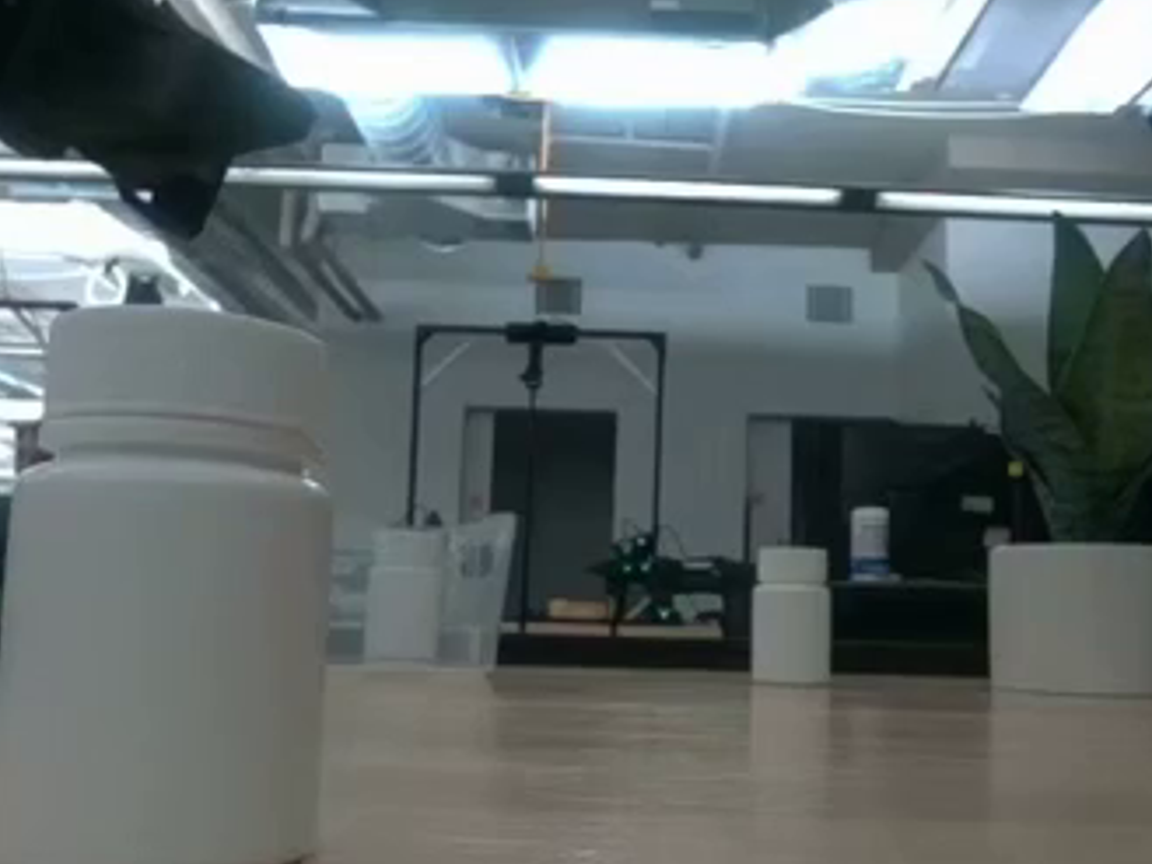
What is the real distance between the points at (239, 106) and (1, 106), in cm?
8.2
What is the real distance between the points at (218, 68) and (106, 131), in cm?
4.0
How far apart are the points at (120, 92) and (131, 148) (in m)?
0.029
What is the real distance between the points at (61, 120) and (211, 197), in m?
0.107
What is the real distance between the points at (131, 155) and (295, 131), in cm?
5.8
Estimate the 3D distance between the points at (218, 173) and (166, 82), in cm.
10.7
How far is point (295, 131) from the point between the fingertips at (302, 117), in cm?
0.5
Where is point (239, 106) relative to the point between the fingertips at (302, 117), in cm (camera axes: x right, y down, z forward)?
-1.7, -0.1, -0.8
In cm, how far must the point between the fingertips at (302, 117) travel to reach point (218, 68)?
2.7
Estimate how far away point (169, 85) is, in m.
0.342
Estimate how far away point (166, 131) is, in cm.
34.8
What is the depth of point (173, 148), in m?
0.361
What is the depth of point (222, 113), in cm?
34.3
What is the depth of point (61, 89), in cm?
33.5
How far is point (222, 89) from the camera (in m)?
0.344
